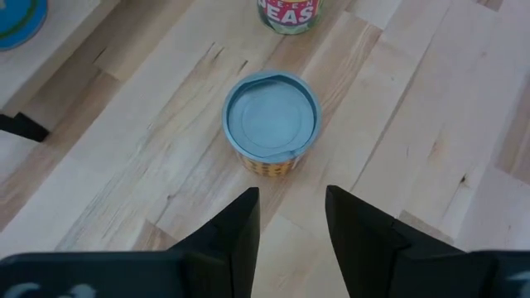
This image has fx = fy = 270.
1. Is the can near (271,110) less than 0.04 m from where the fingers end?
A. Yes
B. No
B.
